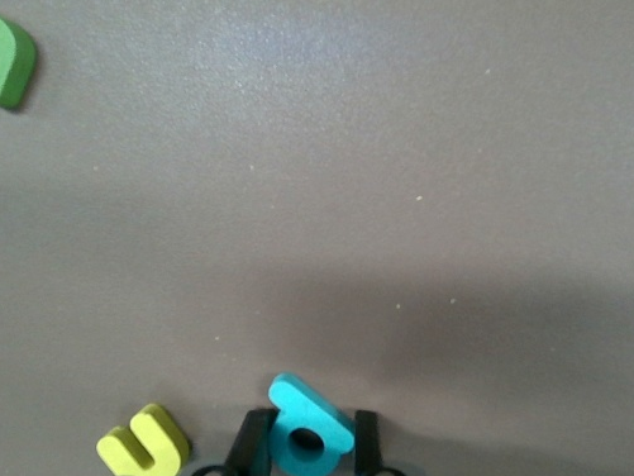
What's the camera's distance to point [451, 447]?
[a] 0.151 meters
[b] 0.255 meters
[a] 0.151 meters
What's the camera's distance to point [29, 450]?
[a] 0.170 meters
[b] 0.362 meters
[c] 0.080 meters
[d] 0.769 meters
[a] 0.170 meters
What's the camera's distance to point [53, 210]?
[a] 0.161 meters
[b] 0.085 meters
[a] 0.161 meters
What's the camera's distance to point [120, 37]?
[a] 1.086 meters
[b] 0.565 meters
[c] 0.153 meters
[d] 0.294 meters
[c] 0.153 meters
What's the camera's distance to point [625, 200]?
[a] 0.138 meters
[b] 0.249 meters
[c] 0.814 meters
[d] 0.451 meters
[a] 0.138 meters
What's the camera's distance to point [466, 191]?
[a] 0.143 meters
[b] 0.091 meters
[a] 0.143 meters
